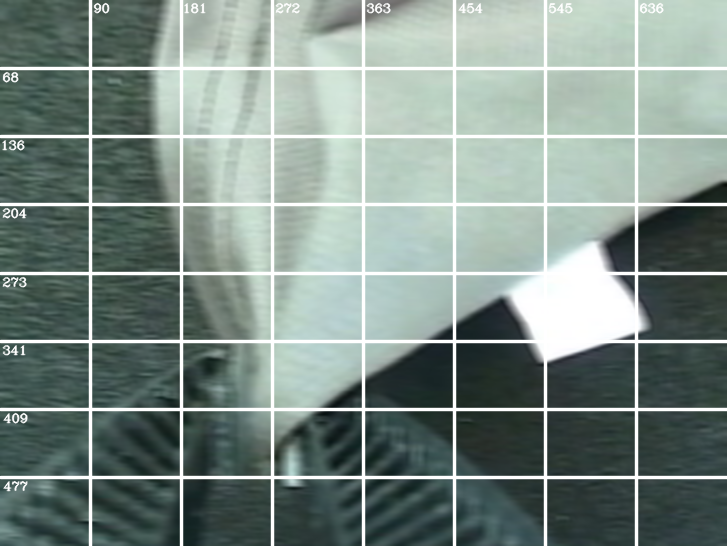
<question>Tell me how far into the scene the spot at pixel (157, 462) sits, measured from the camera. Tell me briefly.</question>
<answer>10.4 cm from the camera.</answer>
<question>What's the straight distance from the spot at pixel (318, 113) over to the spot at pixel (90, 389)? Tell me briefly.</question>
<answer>Somewhere around 8.9 cm.</answer>
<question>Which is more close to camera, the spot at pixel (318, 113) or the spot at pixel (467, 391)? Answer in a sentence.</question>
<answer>That's the spot at pixel (318, 113).</answer>
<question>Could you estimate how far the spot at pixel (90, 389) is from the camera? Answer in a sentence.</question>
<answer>It's 19.4 cm away.</answer>
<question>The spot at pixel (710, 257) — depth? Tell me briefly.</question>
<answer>Estimated at 18.4 cm.</answer>
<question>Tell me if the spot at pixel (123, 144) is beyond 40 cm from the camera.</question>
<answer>Nope</answer>
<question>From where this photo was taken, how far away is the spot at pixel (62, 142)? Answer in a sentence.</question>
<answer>It's 17.2 cm away.</answer>
